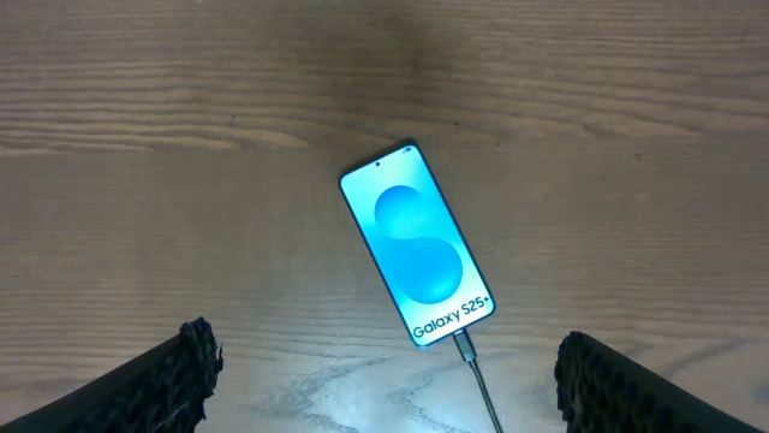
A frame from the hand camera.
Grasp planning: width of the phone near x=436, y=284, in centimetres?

7.2 centimetres

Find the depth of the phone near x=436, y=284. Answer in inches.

12.6 inches

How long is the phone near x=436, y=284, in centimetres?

15.7 centimetres

